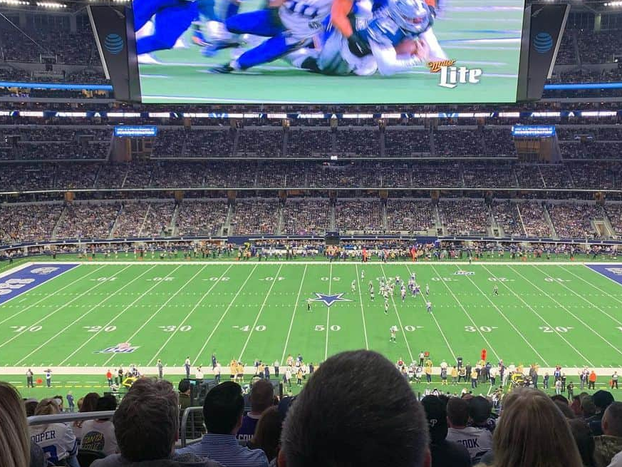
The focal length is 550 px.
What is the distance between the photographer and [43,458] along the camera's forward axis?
301cm

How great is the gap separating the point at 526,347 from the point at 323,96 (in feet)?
73.6

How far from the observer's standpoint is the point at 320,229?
50.9 meters

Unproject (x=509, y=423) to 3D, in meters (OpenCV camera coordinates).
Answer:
(0.91, 0.88, 2.50)

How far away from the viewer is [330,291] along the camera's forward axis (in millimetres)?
34890

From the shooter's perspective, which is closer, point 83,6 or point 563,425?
point 563,425

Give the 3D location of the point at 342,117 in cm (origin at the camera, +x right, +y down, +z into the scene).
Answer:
(333, -1215, 5797)

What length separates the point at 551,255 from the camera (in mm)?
45129

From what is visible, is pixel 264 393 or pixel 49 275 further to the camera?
pixel 49 275

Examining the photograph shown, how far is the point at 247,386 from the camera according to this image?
802 inches

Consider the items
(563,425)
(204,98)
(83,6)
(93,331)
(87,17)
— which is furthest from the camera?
(87,17)

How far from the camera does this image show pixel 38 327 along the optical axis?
95.6ft

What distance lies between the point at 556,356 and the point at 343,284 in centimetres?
1541

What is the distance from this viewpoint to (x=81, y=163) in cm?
5700

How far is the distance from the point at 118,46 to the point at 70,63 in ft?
69.5

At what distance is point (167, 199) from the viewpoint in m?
56.3

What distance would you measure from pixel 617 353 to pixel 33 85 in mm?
51374

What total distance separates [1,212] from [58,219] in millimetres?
4953

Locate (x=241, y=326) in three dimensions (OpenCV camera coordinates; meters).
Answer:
(-3.61, 4.85, 28.74)

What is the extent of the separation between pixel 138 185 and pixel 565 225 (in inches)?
1607

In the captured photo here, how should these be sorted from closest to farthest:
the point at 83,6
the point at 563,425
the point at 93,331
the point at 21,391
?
the point at 563,425 → the point at 21,391 → the point at 93,331 → the point at 83,6

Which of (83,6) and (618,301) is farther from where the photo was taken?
(83,6)

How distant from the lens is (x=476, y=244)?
47731 millimetres
